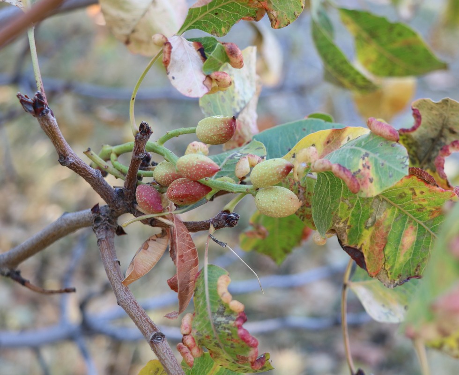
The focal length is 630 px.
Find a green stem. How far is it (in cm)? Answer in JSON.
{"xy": [136, 89], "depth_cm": 22.6}
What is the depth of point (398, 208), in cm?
22.7
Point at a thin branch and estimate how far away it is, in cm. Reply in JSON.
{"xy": [65, 147], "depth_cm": 21.4}
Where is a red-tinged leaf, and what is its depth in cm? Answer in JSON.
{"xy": [224, 326], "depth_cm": 21.8}
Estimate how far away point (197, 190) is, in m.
0.217
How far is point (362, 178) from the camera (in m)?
0.201
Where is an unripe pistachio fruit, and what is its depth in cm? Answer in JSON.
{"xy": [277, 201], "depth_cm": 21.2}
